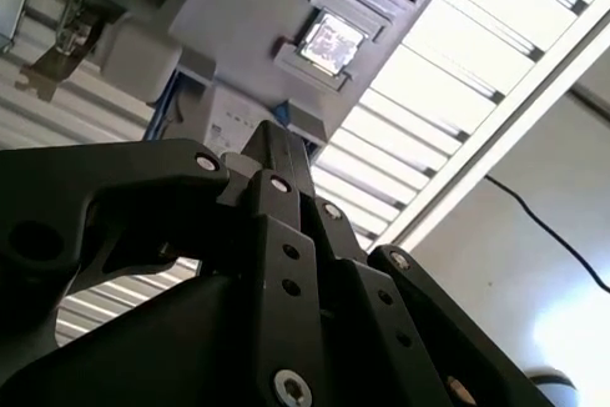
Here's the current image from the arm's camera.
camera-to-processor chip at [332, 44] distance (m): 0.337
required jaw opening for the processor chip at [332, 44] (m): 0.035
